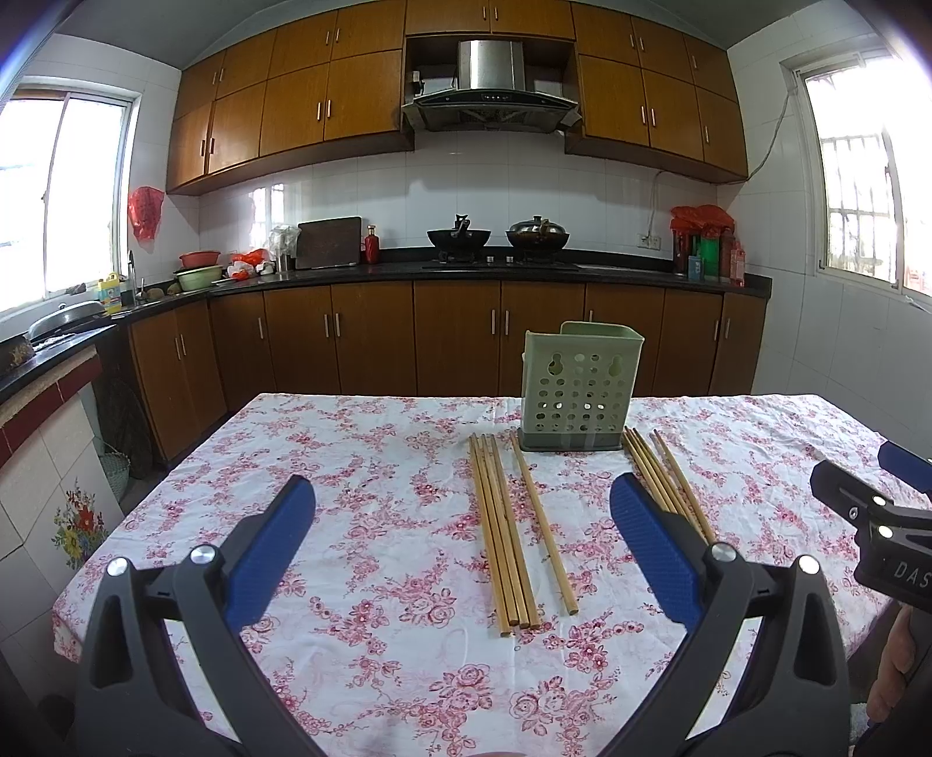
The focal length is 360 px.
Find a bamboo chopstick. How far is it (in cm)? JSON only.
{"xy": [480, 490], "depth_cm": 33.4}
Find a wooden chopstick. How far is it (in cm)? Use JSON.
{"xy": [522, 463], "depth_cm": 37.3}
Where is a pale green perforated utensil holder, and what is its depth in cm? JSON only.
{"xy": [581, 371], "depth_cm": 36.8}
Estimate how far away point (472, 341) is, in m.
1.54
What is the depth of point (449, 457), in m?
0.39
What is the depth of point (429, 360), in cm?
157.6
